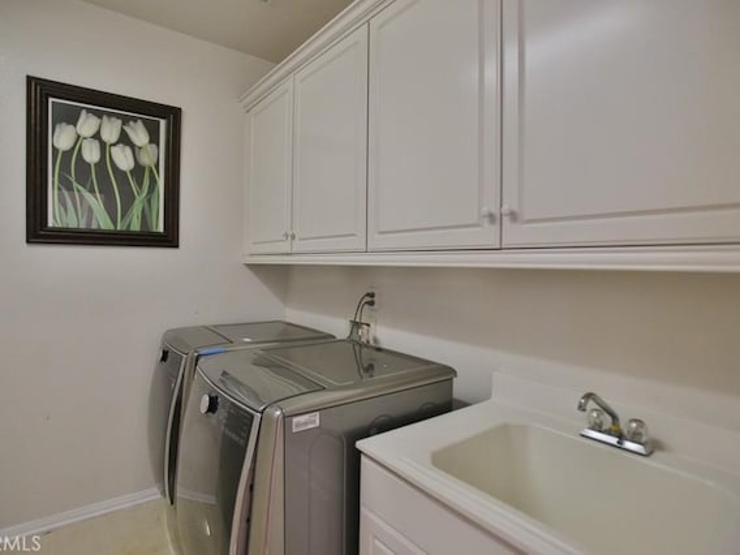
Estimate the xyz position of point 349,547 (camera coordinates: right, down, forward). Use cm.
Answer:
(-6, 79, 118)

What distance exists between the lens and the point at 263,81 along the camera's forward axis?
2131 millimetres

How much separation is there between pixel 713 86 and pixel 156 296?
238cm

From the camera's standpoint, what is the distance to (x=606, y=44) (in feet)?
2.70

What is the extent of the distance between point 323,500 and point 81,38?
2.35 m

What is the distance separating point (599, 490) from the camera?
1010 millimetres

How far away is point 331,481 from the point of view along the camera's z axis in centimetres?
112

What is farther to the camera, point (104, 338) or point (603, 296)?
point (104, 338)

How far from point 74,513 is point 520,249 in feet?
8.04

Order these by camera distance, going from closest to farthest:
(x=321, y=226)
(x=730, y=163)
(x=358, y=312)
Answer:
(x=730, y=163) → (x=321, y=226) → (x=358, y=312)

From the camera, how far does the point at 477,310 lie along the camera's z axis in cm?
147

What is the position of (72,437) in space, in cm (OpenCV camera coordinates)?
(-149, 80, 203)

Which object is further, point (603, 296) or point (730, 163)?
point (603, 296)

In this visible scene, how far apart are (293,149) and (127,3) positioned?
110 centimetres

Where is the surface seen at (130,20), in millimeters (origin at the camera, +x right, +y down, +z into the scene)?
(-1234, -1330, 2099)

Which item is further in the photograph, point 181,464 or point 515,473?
point 181,464

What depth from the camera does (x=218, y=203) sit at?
7.88ft

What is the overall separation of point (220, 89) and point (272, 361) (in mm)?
1746

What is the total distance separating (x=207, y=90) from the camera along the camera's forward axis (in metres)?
2.34

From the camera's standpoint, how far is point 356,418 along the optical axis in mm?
1170

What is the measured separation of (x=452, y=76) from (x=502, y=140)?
269 mm

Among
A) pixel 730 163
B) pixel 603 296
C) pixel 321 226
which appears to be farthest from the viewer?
pixel 321 226

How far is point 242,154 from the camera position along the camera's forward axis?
247 centimetres
